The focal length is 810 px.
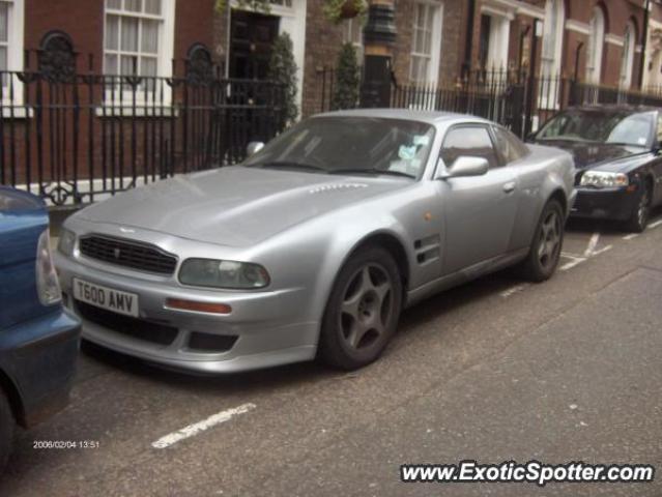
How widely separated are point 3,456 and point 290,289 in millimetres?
1650

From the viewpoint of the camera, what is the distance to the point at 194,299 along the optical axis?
13.5 feet

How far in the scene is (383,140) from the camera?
5852 millimetres

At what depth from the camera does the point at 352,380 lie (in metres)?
4.68

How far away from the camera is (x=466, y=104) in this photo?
1416cm

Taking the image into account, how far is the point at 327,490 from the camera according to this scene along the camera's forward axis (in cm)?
339

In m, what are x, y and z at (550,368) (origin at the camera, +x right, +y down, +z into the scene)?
(1.35, 0.74, 5.01)

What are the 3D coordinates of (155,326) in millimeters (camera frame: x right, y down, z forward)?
(-947, 423, 4406)

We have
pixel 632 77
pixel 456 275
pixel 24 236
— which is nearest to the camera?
pixel 24 236

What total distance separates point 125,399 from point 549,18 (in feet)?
68.7

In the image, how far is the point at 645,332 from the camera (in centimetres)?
586

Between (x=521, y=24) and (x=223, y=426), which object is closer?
(x=223, y=426)

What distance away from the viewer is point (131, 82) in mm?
8117

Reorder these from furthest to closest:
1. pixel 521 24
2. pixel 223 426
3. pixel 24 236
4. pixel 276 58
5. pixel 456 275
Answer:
pixel 521 24 → pixel 276 58 → pixel 456 275 → pixel 223 426 → pixel 24 236

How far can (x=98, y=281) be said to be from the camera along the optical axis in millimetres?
4430

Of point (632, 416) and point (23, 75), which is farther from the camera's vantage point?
point (23, 75)

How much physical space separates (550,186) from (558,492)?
4.02 meters

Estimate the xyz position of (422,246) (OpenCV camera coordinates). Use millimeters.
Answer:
(592, -10, 5293)

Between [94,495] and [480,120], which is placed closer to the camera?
[94,495]

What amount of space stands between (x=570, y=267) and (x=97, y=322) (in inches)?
196

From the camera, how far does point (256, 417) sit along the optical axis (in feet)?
13.5

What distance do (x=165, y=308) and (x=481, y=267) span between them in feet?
9.09

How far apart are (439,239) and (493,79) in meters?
10.1
